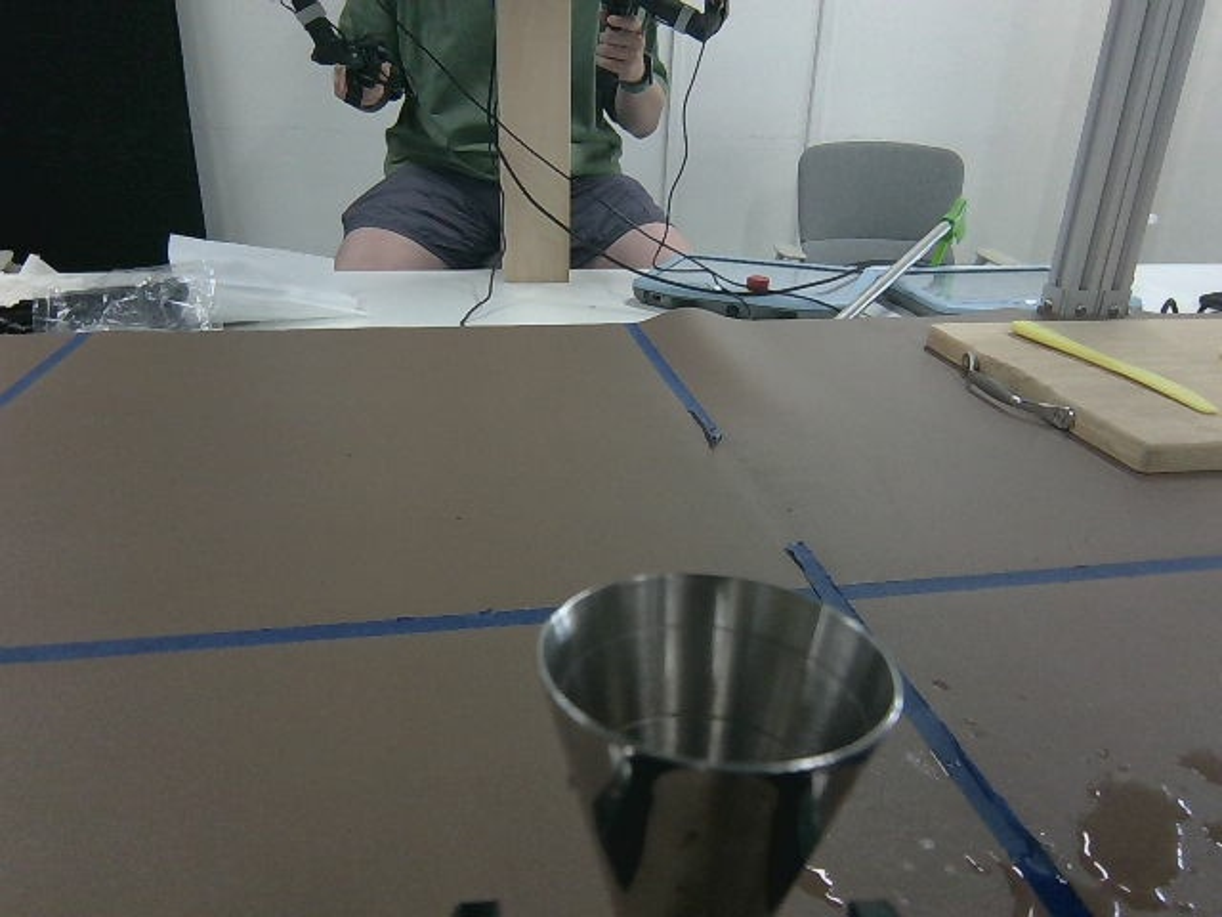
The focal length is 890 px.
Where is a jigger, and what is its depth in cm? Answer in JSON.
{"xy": [722, 705], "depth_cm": 19.1}
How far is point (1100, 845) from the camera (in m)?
0.241
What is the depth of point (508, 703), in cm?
28.9
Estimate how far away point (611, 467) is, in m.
0.460
